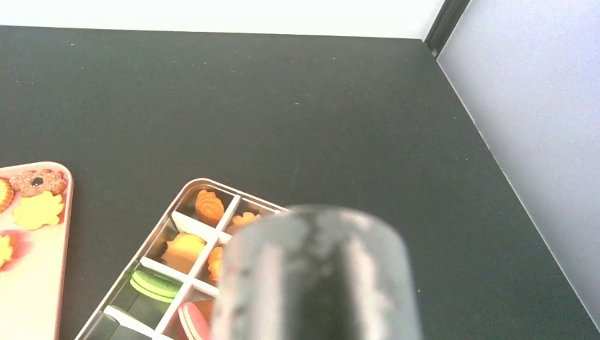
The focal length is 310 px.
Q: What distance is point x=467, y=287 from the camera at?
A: 0.325 m
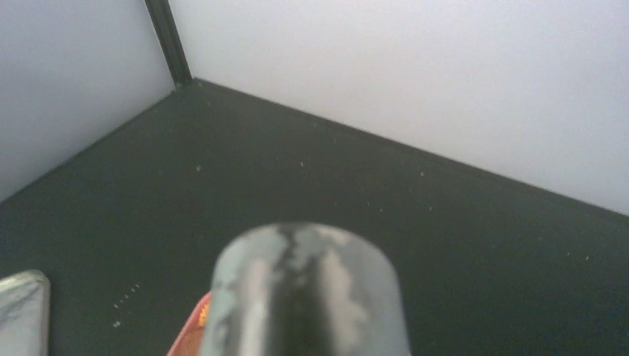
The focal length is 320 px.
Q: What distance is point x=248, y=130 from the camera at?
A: 0.541 m
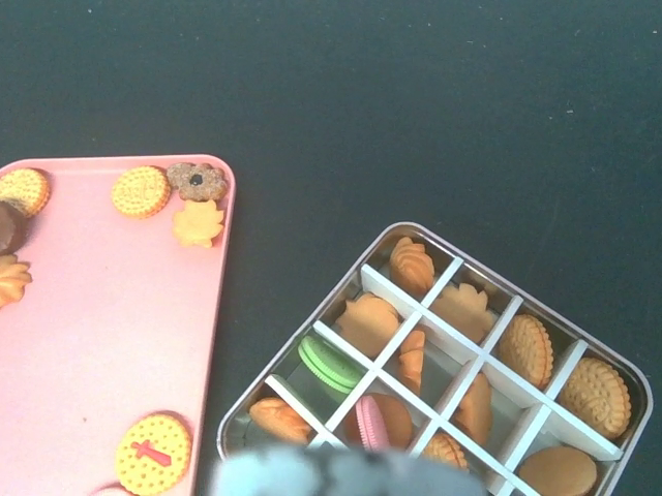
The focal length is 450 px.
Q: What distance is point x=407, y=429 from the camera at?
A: 0.250 m
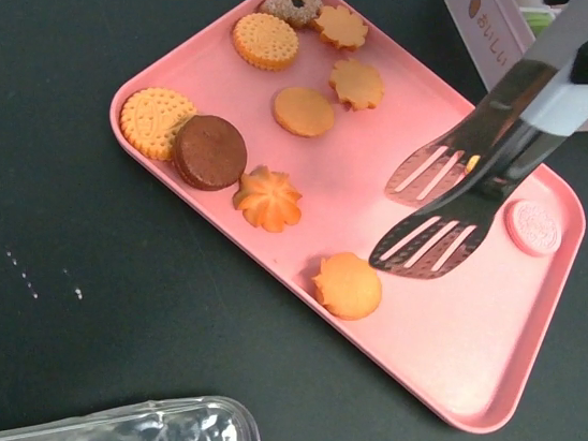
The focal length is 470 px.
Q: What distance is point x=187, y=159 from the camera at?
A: 0.261 m
